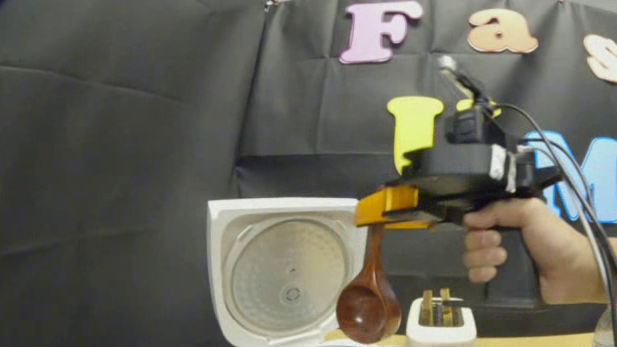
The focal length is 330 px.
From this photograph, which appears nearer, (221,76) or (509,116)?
(509,116)

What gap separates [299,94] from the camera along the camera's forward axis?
1108 millimetres

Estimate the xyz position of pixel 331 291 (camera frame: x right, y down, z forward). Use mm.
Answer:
(32, 223, 504)

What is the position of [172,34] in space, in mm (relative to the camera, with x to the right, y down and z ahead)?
(-456, -501, 863)

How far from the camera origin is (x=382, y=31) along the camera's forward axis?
41.88 inches

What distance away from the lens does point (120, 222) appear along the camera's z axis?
70.7 cm

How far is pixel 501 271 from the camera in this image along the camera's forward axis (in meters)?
0.209

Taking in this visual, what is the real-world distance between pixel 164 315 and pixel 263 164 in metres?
0.619

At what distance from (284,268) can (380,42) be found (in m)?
0.961

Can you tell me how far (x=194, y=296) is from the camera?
33.30 inches

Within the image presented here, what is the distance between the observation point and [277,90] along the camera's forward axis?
1137mm

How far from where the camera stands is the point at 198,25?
3.125 ft

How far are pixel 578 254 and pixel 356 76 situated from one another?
99.5cm

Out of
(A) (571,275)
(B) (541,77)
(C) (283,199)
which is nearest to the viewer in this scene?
(A) (571,275)

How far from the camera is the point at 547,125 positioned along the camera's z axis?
0.787m

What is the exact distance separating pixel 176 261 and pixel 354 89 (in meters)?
0.819

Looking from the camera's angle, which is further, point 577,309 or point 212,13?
point 212,13

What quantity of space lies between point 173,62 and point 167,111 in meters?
0.177

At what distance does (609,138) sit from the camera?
683 mm

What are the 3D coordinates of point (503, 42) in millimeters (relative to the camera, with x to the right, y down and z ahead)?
(632, -558, 889)

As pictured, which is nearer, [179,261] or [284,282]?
[284,282]

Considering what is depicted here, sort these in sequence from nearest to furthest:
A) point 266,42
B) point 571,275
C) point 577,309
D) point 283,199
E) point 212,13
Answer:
point 571,275 → point 283,199 → point 577,309 → point 212,13 → point 266,42

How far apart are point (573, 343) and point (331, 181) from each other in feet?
3.016
